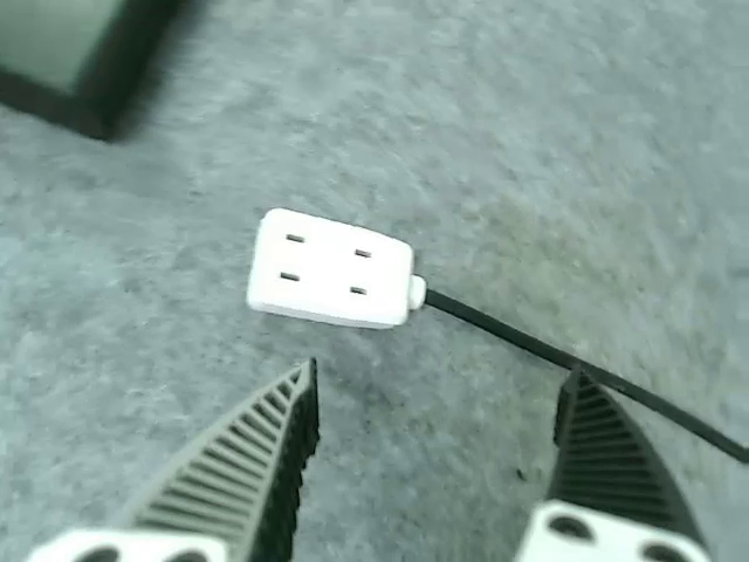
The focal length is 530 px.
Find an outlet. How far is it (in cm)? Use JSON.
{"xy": [321, 269], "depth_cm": 16.2}
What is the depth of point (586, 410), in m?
0.106
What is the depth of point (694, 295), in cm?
21.7
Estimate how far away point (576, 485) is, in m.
0.086
